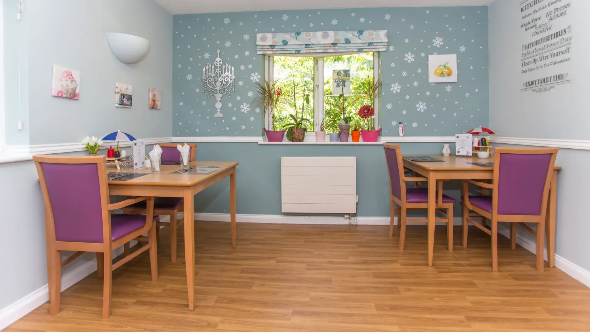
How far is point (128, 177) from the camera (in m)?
2.184
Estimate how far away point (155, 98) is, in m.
3.578
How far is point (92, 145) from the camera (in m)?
2.484
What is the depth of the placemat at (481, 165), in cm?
279.3
